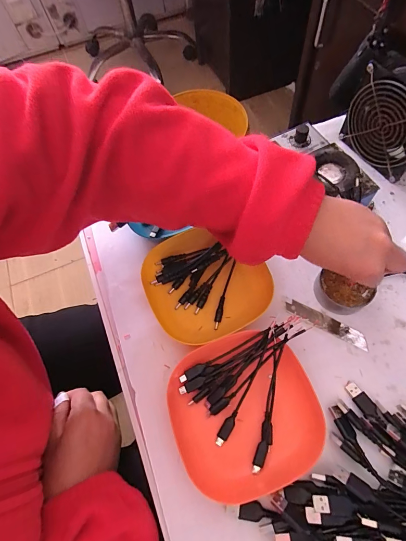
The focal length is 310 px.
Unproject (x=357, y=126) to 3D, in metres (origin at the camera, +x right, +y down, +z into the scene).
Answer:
(0.228, -0.211, 0.441)

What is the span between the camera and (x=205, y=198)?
0.261 m

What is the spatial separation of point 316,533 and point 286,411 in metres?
0.096

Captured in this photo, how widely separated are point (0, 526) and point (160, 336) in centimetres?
19.7

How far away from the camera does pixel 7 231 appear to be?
25.5 cm

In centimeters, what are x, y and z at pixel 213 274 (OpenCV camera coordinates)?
(1.5, 0.5, 37.8)

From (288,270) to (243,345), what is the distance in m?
0.112

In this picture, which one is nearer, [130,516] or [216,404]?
[130,516]

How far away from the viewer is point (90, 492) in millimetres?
265

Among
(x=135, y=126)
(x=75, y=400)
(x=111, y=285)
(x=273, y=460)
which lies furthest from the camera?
(x=111, y=285)

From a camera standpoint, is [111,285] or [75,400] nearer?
[75,400]

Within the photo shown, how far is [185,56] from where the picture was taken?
144.5 cm

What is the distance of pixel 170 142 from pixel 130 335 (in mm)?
219

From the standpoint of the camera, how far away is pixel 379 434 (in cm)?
29.0

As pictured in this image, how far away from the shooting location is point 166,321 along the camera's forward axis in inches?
14.46

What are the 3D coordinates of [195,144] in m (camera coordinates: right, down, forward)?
(-0.005, -0.104, 0.253)

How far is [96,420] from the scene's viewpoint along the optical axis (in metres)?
0.316

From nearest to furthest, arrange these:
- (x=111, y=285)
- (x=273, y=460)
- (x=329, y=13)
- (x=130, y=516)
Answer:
(x=130, y=516)
(x=273, y=460)
(x=111, y=285)
(x=329, y=13)

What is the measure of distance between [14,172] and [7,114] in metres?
0.036

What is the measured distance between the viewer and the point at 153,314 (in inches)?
14.44

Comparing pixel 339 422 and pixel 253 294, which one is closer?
pixel 339 422

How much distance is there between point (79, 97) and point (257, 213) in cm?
16.3

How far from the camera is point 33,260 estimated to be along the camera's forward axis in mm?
990
